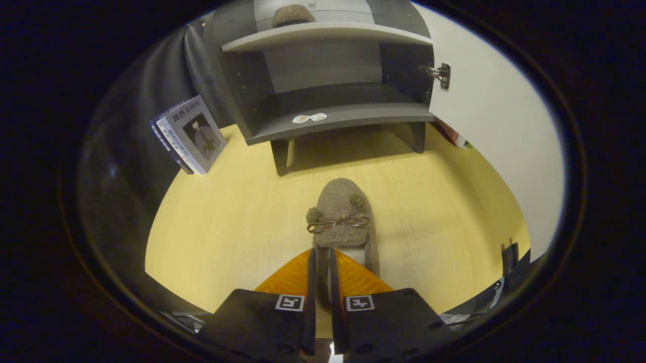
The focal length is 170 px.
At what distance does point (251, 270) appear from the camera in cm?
21.5

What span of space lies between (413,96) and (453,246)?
0.379 m

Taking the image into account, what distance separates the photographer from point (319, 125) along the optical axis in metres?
0.243

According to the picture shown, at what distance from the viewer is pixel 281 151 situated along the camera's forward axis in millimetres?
317

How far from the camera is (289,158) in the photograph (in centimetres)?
37.9

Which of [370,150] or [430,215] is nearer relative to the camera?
[430,215]

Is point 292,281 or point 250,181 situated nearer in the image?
point 292,281

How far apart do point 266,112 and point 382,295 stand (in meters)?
0.381

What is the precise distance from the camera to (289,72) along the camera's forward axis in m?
0.370

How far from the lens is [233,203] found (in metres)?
0.306

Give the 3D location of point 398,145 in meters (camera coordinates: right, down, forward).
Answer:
(0.180, -0.124, 0.378)

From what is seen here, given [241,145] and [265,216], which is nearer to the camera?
[265,216]

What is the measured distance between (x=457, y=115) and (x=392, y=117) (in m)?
0.117

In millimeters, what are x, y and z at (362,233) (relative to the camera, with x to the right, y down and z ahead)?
(39, 58, 176)

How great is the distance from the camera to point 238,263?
0.729 feet

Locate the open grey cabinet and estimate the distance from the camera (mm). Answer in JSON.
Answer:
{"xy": [328, 118], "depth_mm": 249}

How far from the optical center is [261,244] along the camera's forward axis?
0.246 metres

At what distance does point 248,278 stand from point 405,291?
9.49 inches
